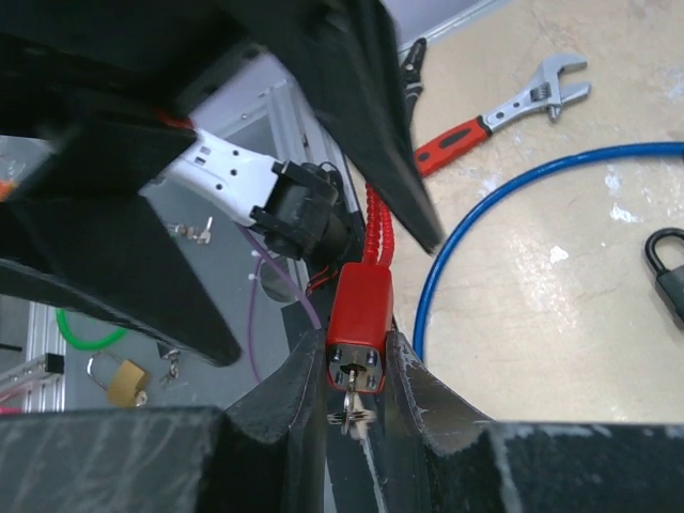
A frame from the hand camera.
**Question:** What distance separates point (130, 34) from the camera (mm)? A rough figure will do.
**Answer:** 119 millimetres

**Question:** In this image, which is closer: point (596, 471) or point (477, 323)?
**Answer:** point (596, 471)

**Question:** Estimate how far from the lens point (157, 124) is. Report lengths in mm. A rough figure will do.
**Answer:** 159 millimetres

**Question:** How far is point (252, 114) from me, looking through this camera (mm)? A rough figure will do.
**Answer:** 718 millimetres

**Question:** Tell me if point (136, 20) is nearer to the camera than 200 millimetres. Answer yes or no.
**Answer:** yes

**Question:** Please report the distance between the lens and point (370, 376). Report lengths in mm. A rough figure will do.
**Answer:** 132 millimetres

